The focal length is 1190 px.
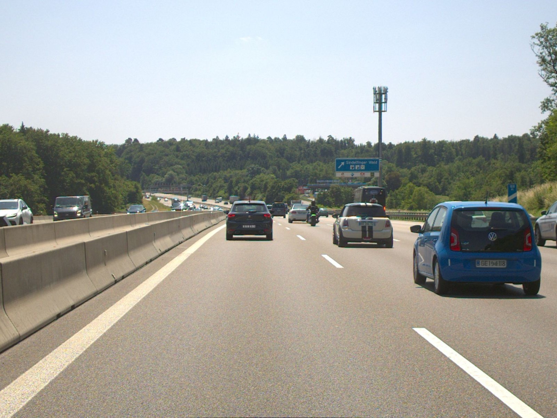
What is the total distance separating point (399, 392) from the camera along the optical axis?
931 centimetres

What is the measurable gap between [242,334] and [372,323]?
1953mm

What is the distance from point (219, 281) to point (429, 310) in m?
5.89

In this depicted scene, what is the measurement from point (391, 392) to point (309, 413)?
1292 mm

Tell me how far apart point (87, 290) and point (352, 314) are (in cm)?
379

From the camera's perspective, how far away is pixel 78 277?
16303 millimetres

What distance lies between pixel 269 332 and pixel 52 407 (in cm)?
501

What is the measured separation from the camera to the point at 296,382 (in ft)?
32.1

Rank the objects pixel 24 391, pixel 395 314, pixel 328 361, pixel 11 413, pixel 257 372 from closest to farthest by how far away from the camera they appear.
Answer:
pixel 11 413
pixel 24 391
pixel 257 372
pixel 328 361
pixel 395 314

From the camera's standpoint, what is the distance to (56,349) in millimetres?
11723

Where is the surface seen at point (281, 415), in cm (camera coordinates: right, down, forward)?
(2, 142, 830)

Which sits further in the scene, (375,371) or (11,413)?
(375,371)

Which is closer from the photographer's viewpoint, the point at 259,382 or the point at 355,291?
the point at 259,382

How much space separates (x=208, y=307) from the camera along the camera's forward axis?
1632 centimetres

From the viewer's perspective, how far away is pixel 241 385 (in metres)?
9.51

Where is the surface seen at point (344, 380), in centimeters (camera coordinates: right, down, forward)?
(54, 140, 980)

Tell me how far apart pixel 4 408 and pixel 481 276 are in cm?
979

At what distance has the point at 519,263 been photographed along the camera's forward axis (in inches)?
668

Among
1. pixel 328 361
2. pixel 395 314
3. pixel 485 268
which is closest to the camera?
pixel 328 361

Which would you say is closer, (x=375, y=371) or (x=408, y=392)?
(x=408, y=392)

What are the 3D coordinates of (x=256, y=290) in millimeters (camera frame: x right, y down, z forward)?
(-360, 1318, 19428)

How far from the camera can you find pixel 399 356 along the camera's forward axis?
11.3m

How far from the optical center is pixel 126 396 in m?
9.03
